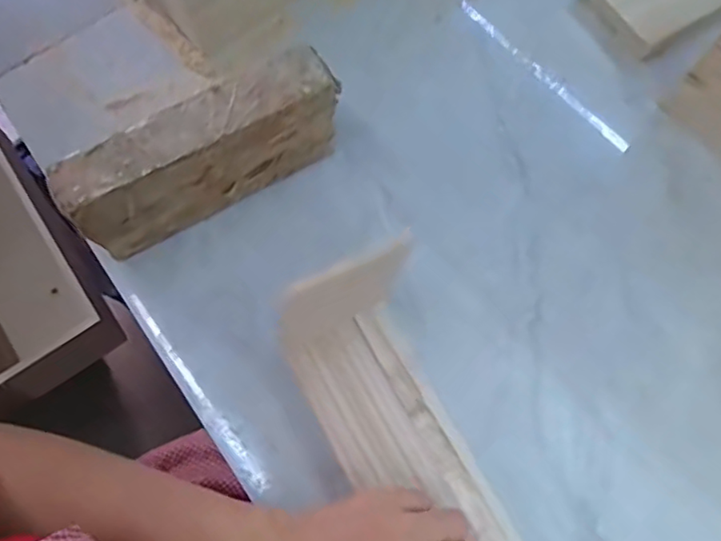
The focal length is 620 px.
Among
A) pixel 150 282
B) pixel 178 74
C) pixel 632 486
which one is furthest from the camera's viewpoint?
pixel 178 74

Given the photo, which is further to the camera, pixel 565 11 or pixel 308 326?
pixel 565 11

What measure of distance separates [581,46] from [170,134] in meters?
0.379

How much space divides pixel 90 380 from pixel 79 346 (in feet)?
1.573

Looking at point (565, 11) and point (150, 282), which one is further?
point (565, 11)

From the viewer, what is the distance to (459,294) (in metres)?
0.485

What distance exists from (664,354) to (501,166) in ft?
0.639

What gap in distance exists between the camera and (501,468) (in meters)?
0.445

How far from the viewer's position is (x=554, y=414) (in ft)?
1.523

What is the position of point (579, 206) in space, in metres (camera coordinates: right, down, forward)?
(0.181, -0.053, 0.518)

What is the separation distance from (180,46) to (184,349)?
27.0 cm

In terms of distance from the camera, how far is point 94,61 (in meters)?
0.597

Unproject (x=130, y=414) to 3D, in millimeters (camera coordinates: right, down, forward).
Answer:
(-429, 267, 1140)

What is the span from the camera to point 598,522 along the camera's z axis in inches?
17.46

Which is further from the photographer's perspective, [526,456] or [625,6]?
[625,6]

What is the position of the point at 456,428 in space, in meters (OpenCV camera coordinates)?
(0.069, 0.114, 0.452)

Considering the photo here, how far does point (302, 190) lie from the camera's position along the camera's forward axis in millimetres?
511

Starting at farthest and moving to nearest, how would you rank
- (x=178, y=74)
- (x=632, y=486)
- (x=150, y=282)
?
(x=178, y=74) → (x=150, y=282) → (x=632, y=486)

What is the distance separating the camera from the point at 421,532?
37.5 cm

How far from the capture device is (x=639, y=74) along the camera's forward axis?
1.813 ft

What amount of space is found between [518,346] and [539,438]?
0.225 feet

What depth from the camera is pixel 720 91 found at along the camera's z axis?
48.8 centimetres

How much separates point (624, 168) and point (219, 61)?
1.192 ft
